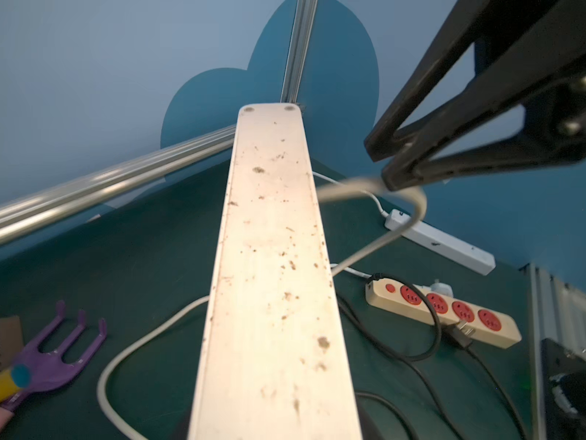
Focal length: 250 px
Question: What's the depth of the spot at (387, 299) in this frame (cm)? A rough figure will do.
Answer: 41 centimetres

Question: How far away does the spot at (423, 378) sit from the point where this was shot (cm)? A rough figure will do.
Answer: 35 centimetres

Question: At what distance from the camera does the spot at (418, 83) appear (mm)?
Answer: 123 millimetres

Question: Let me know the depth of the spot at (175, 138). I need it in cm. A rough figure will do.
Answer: 49 centimetres

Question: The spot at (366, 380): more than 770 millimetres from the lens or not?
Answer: no

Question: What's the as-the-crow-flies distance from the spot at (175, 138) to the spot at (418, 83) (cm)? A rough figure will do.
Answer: 48 centimetres

